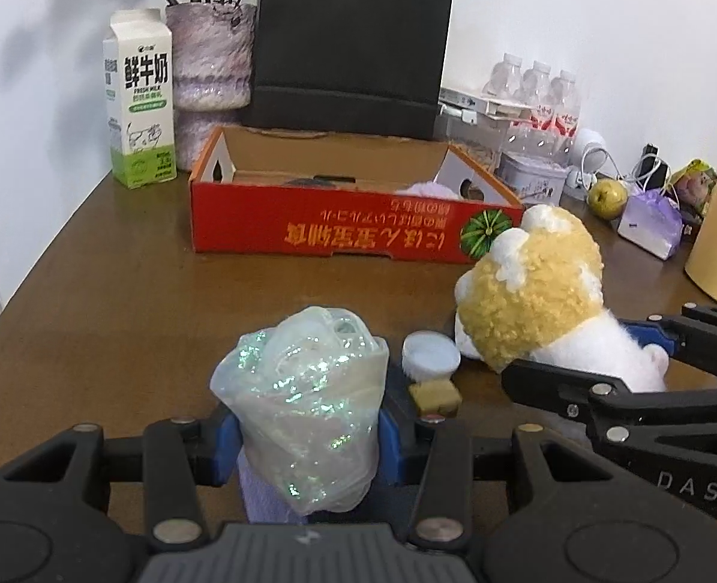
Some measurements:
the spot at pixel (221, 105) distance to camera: 51.5 cm
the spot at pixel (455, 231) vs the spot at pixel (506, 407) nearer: The spot at pixel (506, 407)
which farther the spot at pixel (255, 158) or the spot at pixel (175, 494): The spot at pixel (255, 158)
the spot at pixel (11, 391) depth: 21.9 cm
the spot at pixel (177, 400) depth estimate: 24.8 cm
